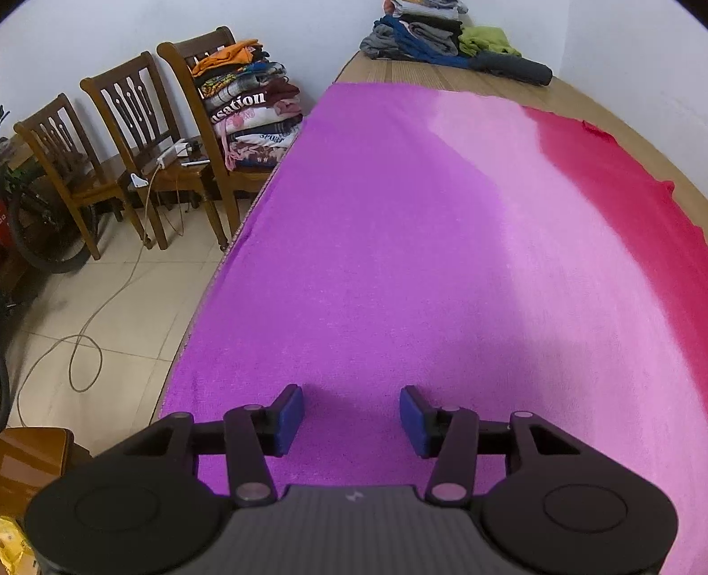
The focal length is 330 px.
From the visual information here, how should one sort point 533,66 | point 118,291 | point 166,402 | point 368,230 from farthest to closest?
1. point 118,291
2. point 533,66
3. point 368,230
4. point 166,402

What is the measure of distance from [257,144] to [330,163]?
30.42 inches

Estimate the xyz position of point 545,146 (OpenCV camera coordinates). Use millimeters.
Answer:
(263, -197, 376)

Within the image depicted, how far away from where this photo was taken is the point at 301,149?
343 millimetres

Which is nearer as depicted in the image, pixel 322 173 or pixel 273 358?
pixel 273 358

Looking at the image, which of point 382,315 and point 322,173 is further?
point 322,173

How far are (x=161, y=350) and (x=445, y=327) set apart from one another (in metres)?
1.167

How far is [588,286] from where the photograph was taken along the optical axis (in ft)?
0.667

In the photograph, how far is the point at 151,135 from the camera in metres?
1.251

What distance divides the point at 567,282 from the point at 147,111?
1.662 metres

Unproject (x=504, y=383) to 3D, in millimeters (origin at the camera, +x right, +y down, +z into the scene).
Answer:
(79, 50, 158)

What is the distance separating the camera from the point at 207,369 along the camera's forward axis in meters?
0.164

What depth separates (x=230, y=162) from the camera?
1.002m

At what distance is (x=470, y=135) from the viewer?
378 millimetres

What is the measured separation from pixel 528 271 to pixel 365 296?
11.8cm

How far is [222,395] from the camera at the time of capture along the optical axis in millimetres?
154

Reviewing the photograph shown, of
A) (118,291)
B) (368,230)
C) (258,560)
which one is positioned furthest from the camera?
(118,291)

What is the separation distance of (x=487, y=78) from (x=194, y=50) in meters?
0.900

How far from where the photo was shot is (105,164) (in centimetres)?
136.0

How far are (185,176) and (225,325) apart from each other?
1.146 metres

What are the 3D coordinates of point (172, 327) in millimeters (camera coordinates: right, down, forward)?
(-681, 142, 1123)

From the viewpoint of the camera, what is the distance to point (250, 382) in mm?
160

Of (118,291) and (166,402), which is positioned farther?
(118,291)
